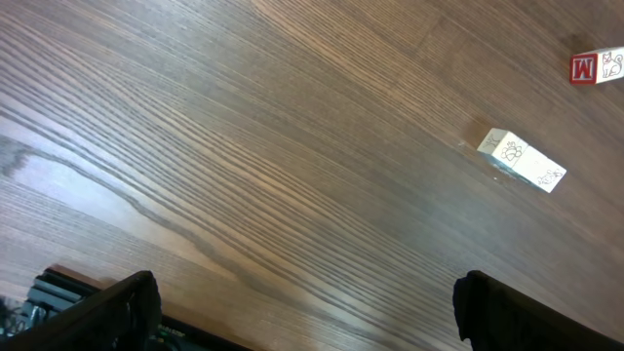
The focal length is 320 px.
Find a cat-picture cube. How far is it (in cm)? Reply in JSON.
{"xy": [595, 64], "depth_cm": 31.9}
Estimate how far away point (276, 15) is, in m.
0.304
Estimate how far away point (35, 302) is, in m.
0.334
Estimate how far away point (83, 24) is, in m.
0.291
